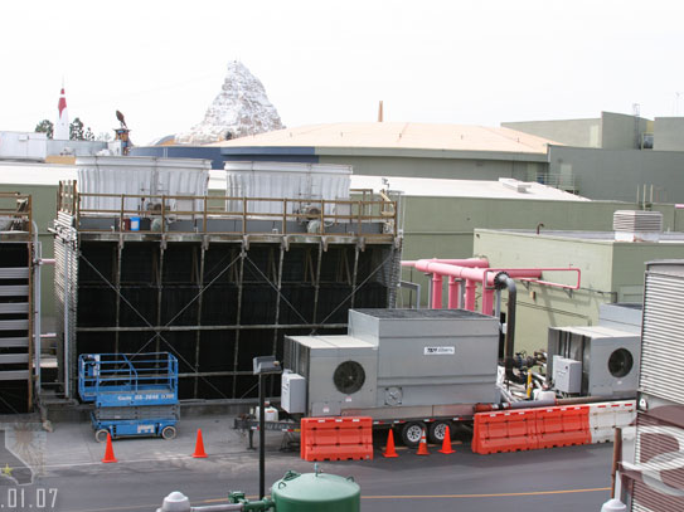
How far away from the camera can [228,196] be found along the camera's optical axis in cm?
2726

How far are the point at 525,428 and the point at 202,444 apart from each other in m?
8.13

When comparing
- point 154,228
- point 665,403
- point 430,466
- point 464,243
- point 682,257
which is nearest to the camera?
point 665,403

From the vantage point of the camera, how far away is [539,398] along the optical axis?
24361 mm

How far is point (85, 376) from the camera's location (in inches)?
976

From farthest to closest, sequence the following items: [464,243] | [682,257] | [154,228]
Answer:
[464,243]
[682,257]
[154,228]

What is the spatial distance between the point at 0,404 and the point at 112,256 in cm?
496

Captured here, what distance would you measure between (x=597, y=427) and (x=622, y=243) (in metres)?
9.72

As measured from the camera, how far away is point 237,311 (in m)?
26.6

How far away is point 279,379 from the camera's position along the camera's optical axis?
27.4 metres

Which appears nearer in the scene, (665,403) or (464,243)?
(665,403)

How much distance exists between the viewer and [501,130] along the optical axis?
75.9 m

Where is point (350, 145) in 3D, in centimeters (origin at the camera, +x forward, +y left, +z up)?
(6309, -61, 769)

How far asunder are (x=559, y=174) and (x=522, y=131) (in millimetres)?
17746

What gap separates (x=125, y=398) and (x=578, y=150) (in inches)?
1838

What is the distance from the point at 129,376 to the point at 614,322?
1455 centimetres

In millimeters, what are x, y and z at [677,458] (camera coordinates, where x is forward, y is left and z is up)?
(13855, -5122, -3100)

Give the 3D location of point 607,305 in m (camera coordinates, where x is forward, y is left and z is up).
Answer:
(28.59, -8.38, -1.55)

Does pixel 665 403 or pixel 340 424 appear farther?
pixel 340 424

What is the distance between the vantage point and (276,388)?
27.5 m

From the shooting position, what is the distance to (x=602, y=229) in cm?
4871

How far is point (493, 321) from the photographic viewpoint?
23.1 meters
